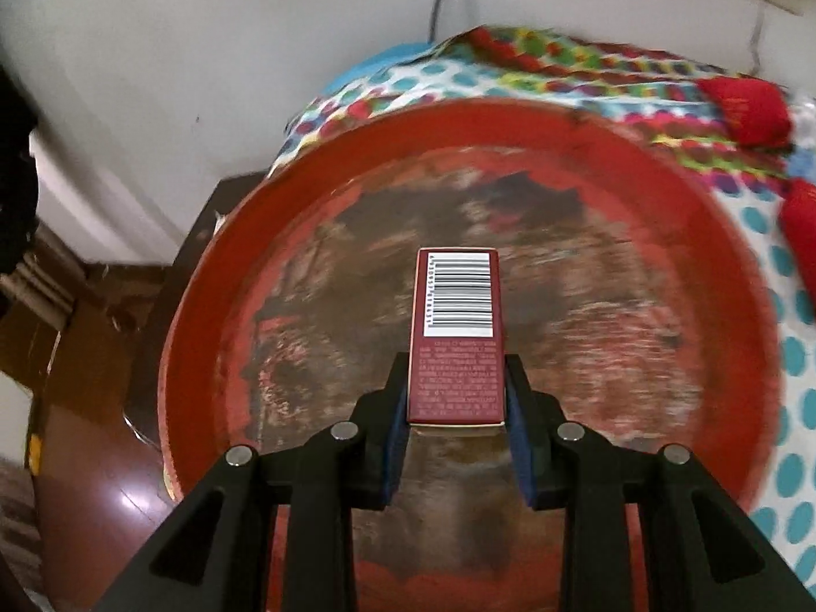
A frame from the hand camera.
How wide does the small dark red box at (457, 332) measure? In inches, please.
roughly 1.1 in
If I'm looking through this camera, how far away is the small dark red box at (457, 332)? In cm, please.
Its depth is about 10.9 cm.
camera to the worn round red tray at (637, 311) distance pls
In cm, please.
Approximately 16.6 cm.
